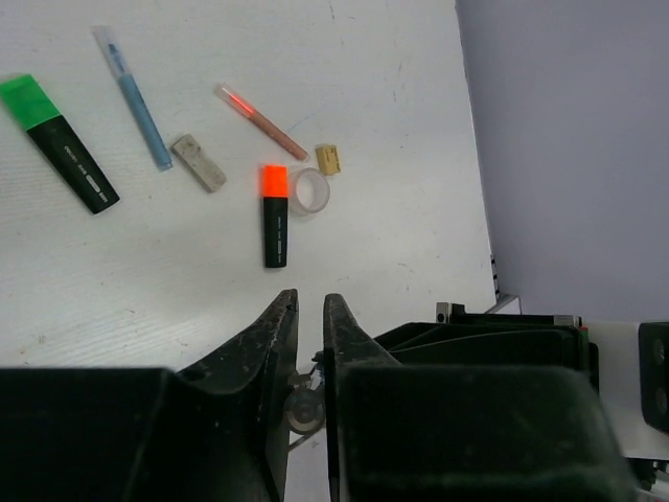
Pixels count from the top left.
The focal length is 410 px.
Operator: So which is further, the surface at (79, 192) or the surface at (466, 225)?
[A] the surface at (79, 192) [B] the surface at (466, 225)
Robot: [B] the surface at (466, 225)
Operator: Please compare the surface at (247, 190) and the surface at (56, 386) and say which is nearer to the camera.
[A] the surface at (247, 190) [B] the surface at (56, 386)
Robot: [B] the surface at (56, 386)
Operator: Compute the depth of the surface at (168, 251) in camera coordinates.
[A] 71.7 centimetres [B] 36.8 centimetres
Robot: [B] 36.8 centimetres
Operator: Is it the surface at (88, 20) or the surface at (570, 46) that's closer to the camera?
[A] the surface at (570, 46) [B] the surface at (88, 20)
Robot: [B] the surface at (88, 20)
